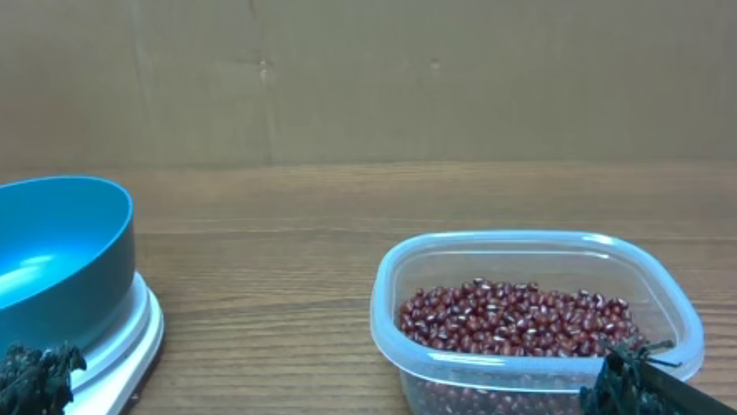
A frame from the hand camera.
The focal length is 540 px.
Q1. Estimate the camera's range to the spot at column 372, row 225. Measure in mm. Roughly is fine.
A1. 505

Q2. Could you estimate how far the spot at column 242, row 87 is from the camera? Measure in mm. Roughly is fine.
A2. 602

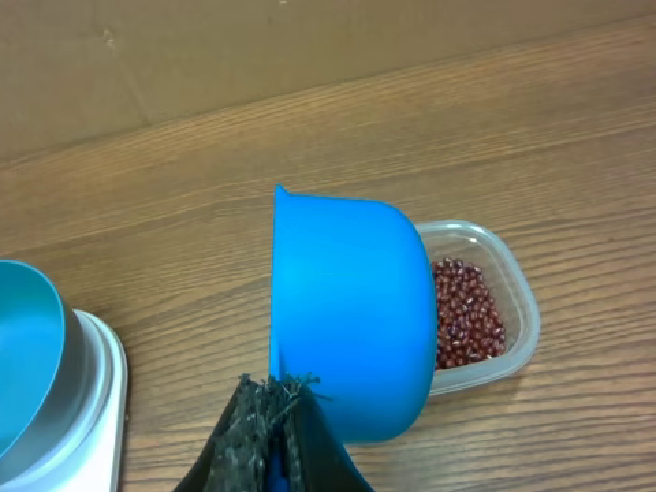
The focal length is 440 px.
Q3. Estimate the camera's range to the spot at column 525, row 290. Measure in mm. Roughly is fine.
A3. 299

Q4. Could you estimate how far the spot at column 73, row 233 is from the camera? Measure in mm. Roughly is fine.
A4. 455

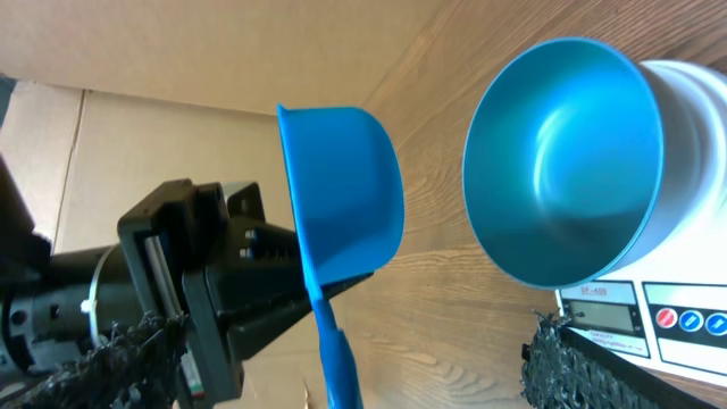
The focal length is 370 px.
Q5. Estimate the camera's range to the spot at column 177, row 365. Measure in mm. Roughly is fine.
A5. 92

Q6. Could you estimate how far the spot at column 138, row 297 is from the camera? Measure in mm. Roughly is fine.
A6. 150

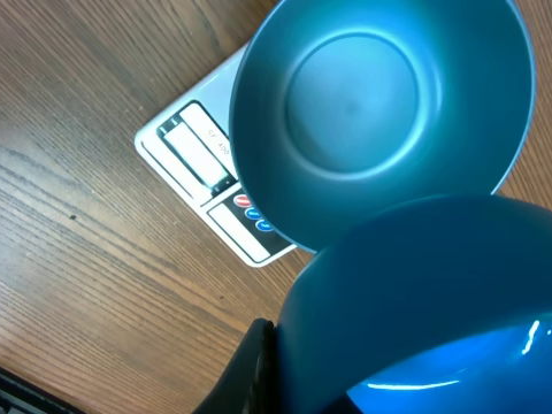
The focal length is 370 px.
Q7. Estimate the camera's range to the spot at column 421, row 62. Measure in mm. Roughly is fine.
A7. 243

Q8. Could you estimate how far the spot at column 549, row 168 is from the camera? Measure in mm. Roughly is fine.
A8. 338

